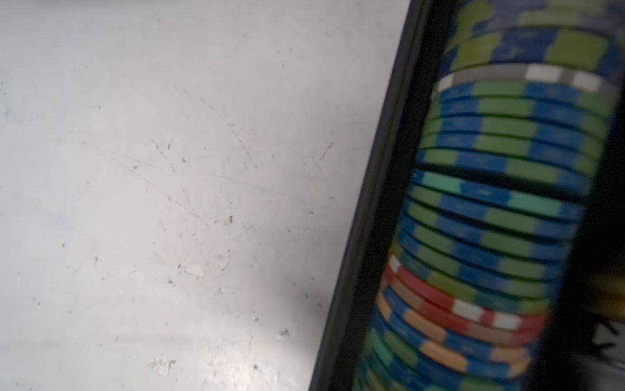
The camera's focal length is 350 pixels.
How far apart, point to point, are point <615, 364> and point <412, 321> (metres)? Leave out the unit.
0.048
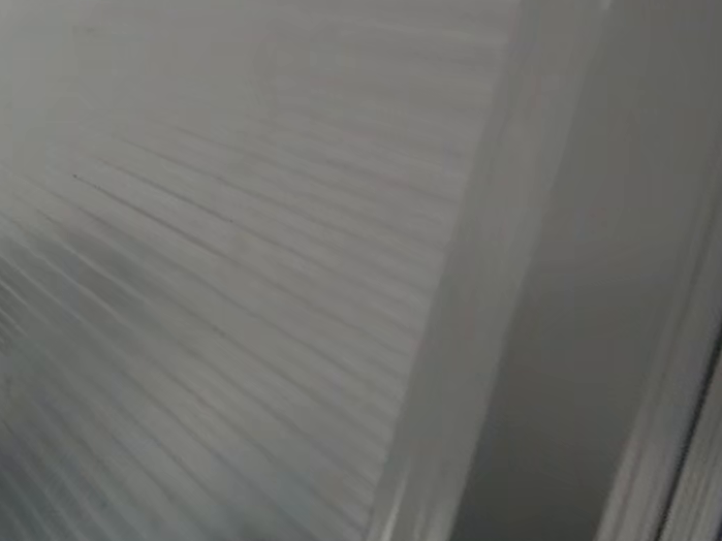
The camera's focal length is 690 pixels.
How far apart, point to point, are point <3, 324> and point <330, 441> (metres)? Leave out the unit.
0.095
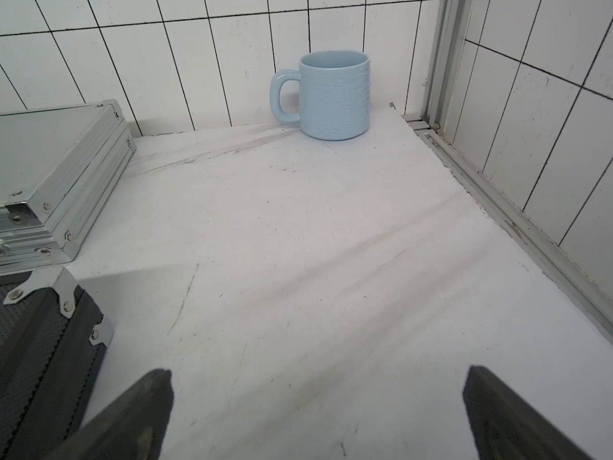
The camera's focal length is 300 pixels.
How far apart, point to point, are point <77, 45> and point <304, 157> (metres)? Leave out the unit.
0.315
